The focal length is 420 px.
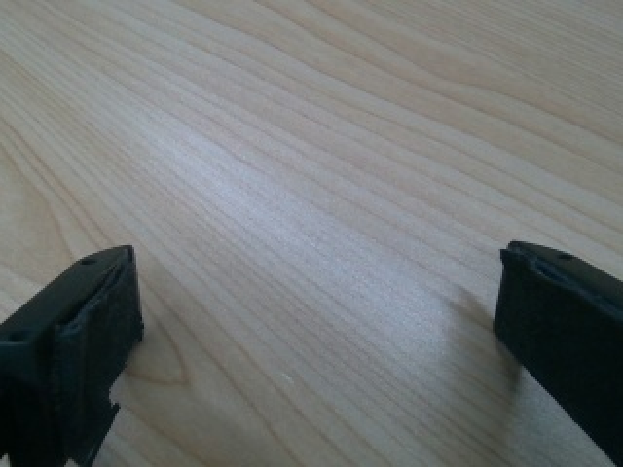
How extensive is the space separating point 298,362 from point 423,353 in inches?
1.13

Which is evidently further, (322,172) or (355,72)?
(355,72)

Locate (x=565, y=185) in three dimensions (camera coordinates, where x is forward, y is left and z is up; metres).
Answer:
(0.125, -0.072, 0.014)

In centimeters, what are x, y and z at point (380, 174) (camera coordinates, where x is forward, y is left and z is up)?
(12.2, -1.9, 1.7)

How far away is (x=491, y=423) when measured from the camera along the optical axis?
0.09 m

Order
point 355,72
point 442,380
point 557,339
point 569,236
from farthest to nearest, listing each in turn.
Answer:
point 355,72, point 569,236, point 442,380, point 557,339

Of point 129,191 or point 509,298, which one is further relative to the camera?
point 129,191

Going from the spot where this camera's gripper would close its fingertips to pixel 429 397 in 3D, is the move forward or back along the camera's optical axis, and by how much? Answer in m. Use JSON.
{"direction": "back", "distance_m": 0.019}

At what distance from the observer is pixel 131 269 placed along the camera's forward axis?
7.9 cm

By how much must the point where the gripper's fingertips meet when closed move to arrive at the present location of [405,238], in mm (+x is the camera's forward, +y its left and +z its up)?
(0, -24, 7)

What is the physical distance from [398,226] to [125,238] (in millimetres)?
72

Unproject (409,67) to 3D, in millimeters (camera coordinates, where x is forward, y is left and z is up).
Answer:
(145, -33, 56)

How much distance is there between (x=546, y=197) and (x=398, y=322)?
2.30 inches

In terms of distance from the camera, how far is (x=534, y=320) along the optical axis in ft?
0.26

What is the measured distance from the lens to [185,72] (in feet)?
0.45

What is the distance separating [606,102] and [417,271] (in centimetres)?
9.2

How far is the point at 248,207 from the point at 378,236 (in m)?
0.04

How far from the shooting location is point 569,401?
0.242 ft

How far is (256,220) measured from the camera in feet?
0.37

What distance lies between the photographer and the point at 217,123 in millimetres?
127

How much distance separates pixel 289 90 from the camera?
0.14m

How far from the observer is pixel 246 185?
11.7cm

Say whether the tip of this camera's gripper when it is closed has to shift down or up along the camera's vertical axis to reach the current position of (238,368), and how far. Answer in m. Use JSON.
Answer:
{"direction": "down", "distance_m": 0.022}

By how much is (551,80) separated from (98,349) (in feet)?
0.51

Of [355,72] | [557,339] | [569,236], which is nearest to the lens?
[557,339]

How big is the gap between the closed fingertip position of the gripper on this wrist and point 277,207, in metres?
0.02

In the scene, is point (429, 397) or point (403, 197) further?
point (403, 197)
